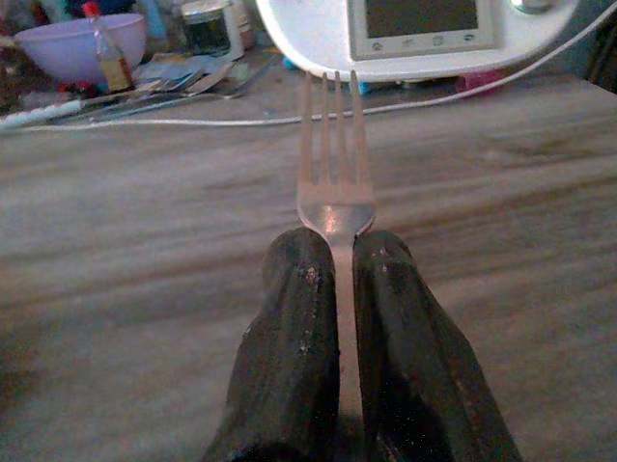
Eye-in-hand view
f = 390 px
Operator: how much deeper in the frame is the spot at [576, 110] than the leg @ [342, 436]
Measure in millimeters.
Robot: There isn't a leg in this view.
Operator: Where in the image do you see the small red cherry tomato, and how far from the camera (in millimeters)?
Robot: I can't tell, because I don't see any small red cherry tomato.
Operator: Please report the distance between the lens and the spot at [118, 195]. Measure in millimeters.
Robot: Its depth is about 231 millimetres.
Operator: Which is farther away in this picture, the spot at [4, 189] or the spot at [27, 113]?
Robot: Looks like the spot at [27, 113].
